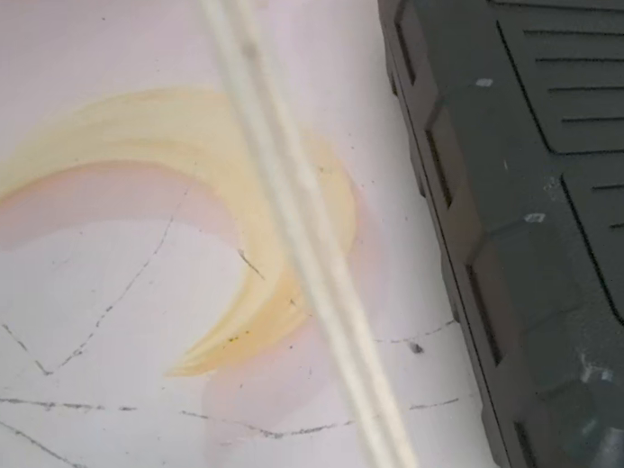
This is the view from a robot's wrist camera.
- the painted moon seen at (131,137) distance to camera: 0.335 m.
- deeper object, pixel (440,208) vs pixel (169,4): Pixel (169,4).
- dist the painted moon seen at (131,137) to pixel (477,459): 0.215 m.
